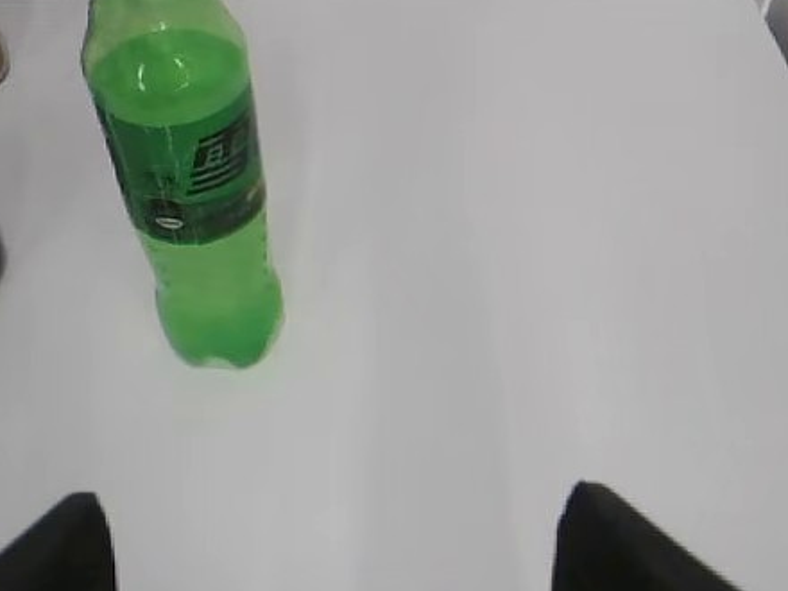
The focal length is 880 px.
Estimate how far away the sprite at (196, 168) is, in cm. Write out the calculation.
Physical size ~ 5.5 cm
Endpoints: (118, 180), (260, 160)
Size in pixels = sqrt((260 - 118)**2 + (180 - 160)**2) = 143 px
Distance from the camera = focal length * physical size / size in pixels = 880 * 5.5 / 143 = 33.8 cm
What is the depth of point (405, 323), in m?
0.432
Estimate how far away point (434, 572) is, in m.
0.354
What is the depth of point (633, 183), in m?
0.484
